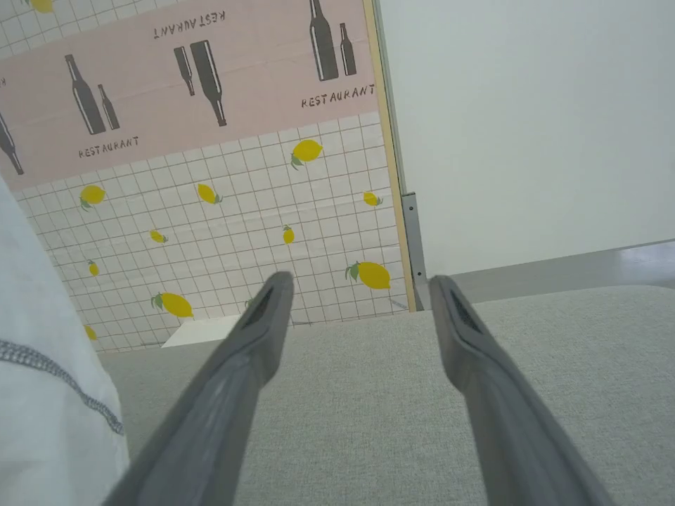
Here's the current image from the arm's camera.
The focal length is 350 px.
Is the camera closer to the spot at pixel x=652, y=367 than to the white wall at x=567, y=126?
Yes.
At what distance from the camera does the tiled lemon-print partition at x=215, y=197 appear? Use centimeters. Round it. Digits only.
90
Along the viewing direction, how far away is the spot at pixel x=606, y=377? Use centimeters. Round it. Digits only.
28
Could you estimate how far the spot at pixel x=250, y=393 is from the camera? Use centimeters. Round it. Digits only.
8
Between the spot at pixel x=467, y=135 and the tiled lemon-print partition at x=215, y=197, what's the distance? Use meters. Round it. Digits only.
0.70
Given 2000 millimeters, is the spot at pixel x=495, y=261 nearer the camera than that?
Yes.
